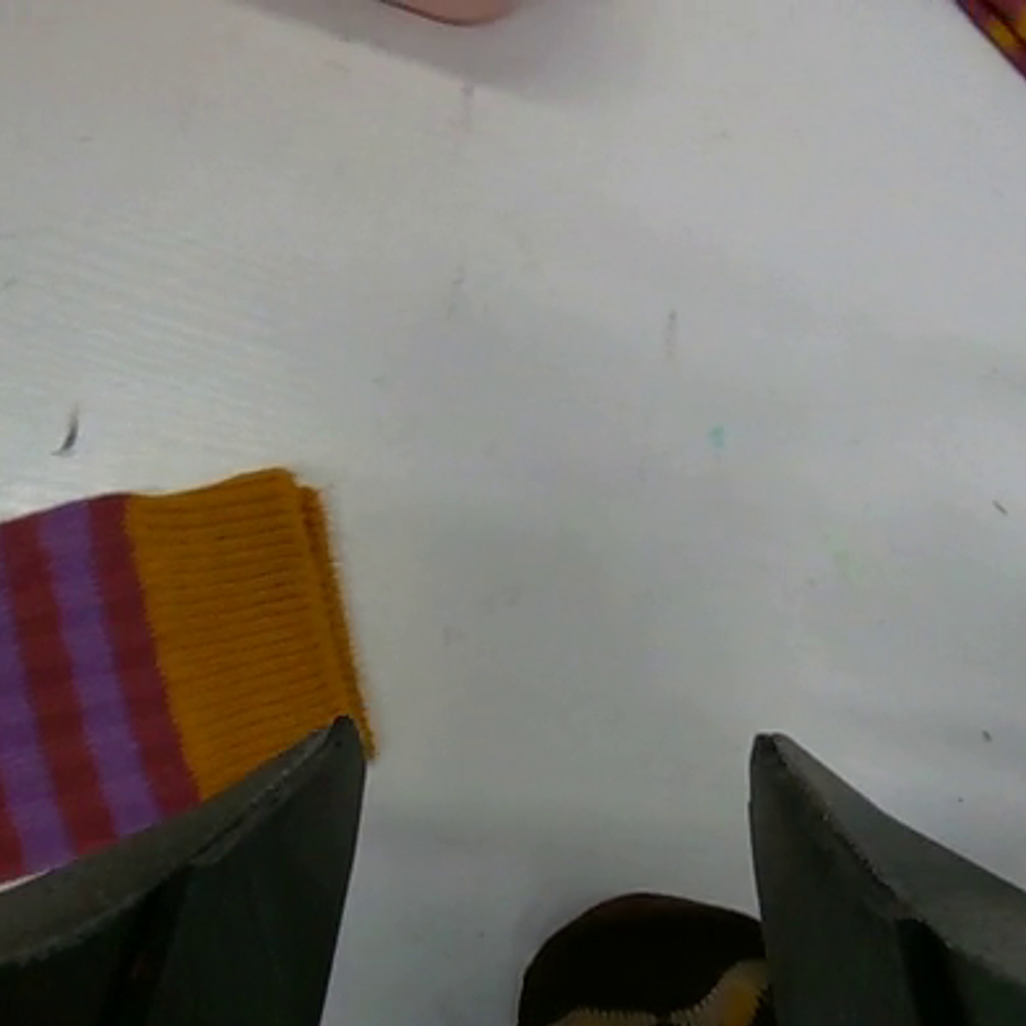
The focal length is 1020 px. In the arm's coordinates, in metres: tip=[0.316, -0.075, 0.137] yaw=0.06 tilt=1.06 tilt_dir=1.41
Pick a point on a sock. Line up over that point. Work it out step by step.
Sock: at (6, 696)
Where the gripper would land: (403, 760)
Gap right in the image ≈ -0.092 m
Gap up in the image ≈ 0.013 m
Image right, in the arm's axes = (cos(yaw), sin(yaw)) = (cos(0.06), sin(0.06)) = (0.998, 0.060)
Image up, in the arm's axes = (-sin(yaw), cos(yaw)) = (-0.060, 0.998)
Move = gap right × image right + gap up × image up = -0.092 × (0.998, 0.060) + 0.013 × (-0.060, 0.998) = (-0.093, 0.007) m
Goal = tip + move = (0.316, -0.075) + (-0.093, 0.007) = (0.223, -0.068) m
Distance to move = √((-0.093)² + 0.007²) = 0.093 m
Lined up already (within 0.02 m)? 0.093 ≥ 0.02, so no
